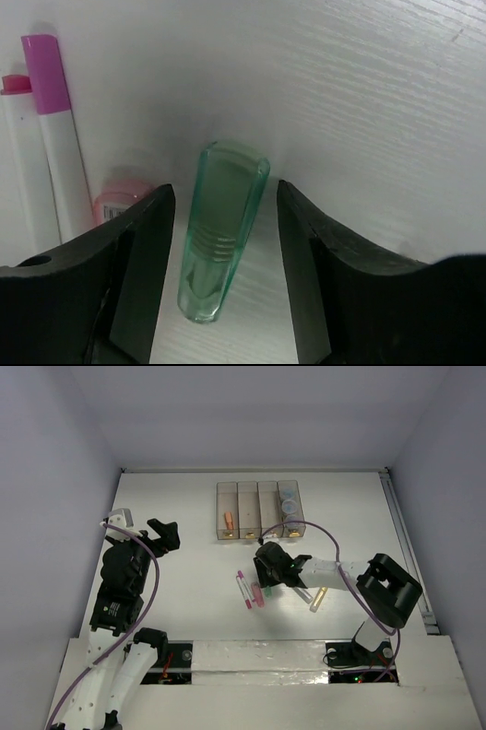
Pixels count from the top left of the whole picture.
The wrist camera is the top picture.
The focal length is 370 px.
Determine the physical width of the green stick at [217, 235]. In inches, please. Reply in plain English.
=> Probably around 1.0 inches.
